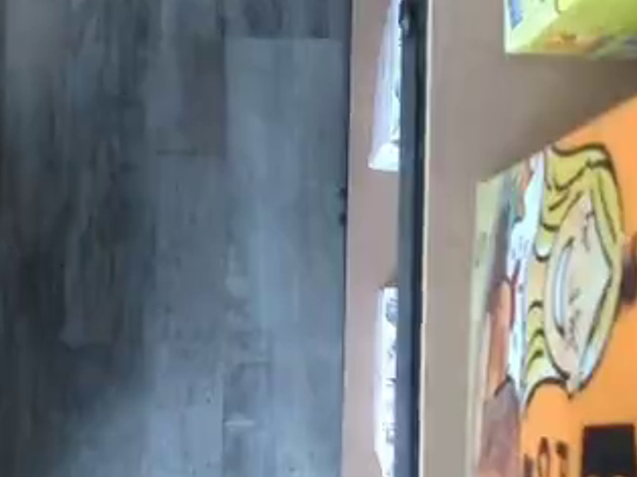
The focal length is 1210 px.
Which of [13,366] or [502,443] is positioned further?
[13,366]

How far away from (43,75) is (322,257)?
26.7 cm

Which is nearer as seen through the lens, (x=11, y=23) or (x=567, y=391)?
(x=567, y=391)

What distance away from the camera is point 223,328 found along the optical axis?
3.289 ft

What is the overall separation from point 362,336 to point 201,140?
21.7 centimetres

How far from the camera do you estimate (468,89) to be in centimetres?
28.1

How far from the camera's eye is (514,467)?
0.20 m

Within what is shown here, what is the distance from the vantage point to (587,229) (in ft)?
0.55

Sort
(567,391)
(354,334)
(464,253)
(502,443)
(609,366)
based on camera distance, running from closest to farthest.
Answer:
(609,366)
(567,391)
(502,443)
(464,253)
(354,334)

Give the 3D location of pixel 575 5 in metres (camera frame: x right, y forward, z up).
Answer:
(0.049, 0.227, 0.045)

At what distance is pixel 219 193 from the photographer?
3.310ft

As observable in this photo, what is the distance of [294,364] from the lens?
100.1 cm

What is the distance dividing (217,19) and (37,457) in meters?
0.38

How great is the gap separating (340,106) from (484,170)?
741mm

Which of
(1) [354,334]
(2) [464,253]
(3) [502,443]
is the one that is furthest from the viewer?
(1) [354,334]

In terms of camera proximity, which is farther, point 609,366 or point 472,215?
point 472,215

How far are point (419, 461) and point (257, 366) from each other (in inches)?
28.59

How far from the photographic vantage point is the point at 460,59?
11.06 inches

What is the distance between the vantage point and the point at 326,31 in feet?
3.34

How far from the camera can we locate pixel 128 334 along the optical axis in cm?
100.2

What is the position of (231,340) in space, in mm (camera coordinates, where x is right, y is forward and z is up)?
(-69, 1002, -82)

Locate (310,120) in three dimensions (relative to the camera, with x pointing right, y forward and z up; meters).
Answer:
(-0.007, 1.013, 0.098)

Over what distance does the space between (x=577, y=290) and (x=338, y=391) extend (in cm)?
83.9
